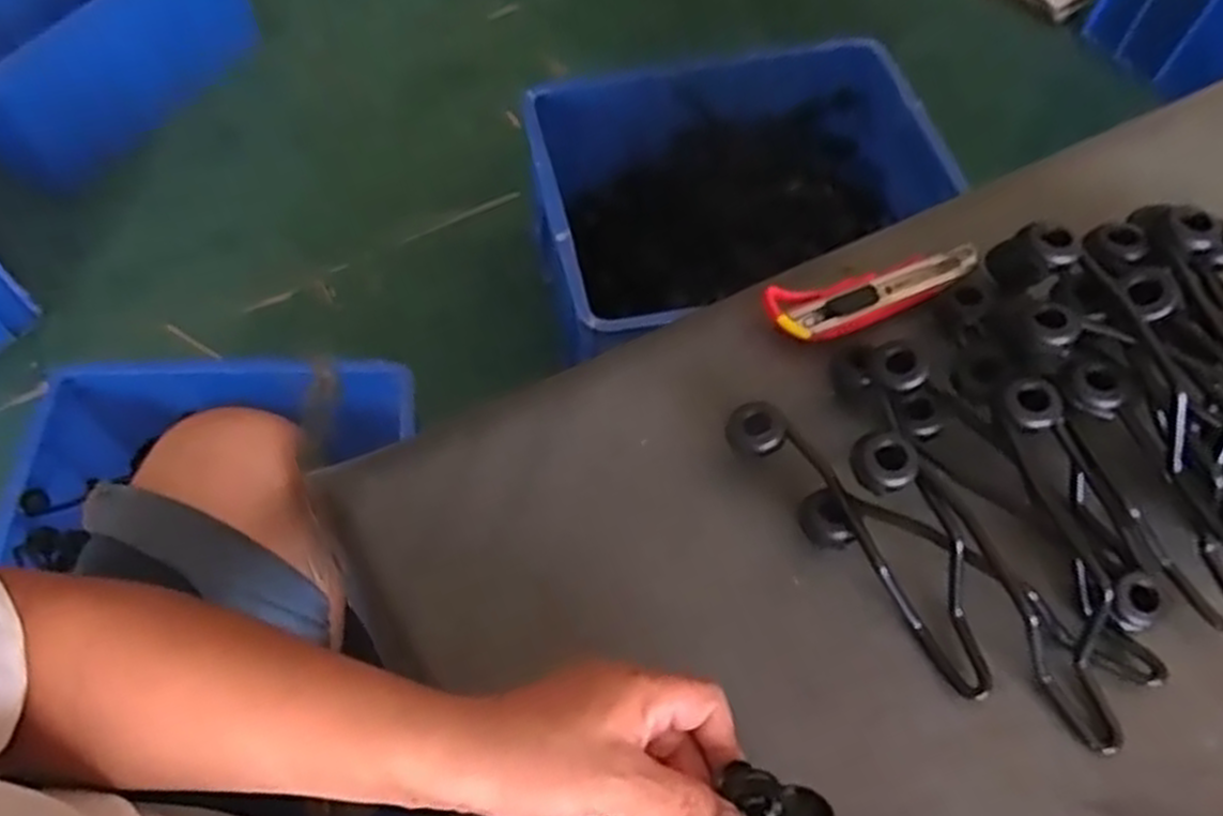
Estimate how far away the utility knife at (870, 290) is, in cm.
56.3
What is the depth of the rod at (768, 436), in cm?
47.8
